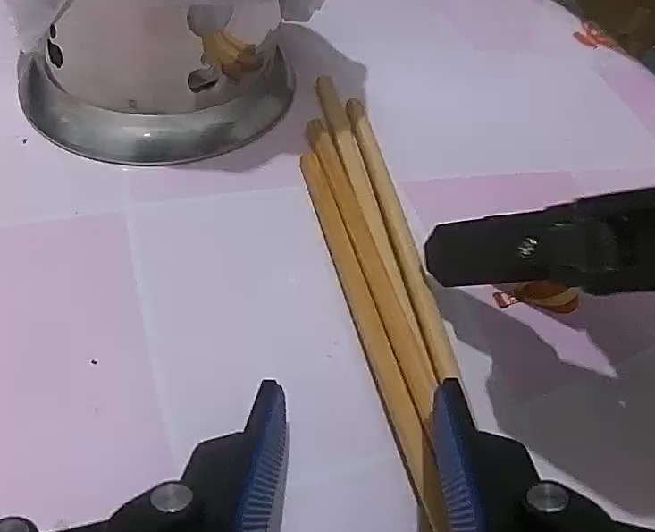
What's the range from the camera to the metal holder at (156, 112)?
~186 mm
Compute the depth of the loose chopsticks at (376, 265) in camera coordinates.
~175 mm
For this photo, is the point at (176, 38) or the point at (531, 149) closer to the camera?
the point at (176, 38)
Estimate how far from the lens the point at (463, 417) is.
~104 mm
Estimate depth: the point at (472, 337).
~173 mm
